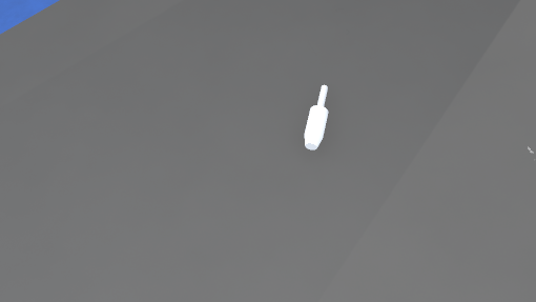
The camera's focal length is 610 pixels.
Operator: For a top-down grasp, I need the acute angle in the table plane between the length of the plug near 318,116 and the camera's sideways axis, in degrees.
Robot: 77
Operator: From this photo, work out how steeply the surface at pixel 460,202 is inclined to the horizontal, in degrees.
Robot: 0
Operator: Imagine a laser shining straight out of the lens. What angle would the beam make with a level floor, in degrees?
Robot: 58
